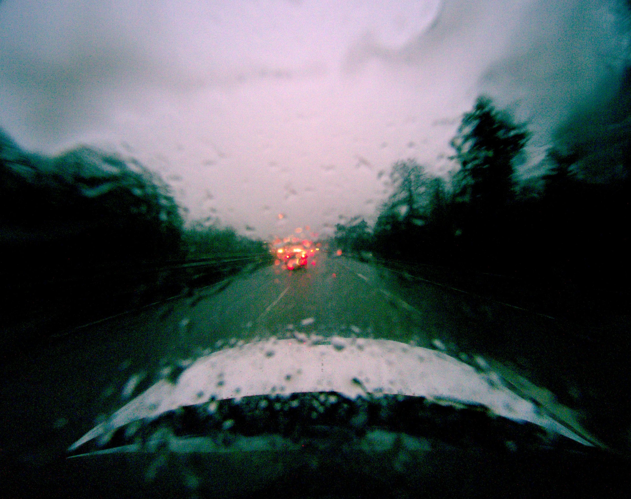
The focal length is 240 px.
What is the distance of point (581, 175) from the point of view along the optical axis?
459 inches

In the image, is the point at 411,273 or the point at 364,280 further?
the point at 411,273

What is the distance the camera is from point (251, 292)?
8.60m

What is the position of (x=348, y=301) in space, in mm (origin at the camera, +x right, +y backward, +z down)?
(827, -6797, 1511)

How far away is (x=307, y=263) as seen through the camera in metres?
16.4

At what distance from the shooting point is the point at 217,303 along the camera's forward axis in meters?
6.78

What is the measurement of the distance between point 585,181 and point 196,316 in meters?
16.4

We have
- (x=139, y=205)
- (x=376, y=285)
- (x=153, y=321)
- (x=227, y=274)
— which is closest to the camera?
(x=153, y=321)

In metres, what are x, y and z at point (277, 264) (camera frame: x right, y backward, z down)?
(-2.92, -16.18, 1.11)

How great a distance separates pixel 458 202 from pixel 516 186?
9957mm

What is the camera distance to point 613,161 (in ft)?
33.4

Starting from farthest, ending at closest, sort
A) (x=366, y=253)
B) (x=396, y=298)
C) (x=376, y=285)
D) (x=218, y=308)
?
(x=366, y=253) → (x=376, y=285) → (x=396, y=298) → (x=218, y=308)

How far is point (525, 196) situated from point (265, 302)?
14.6 metres

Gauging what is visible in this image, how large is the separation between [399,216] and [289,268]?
26.7m

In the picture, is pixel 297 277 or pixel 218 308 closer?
pixel 218 308

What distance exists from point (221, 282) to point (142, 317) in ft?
20.6

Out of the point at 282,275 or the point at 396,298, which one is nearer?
the point at 396,298

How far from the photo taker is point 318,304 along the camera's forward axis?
6.77 meters

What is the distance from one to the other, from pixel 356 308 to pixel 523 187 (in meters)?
13.9

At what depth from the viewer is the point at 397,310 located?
20.1ft

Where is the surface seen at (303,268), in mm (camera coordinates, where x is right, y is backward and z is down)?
(-1107, -16446, 1422)

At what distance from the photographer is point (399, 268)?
19250 mm

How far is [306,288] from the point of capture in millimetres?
9448
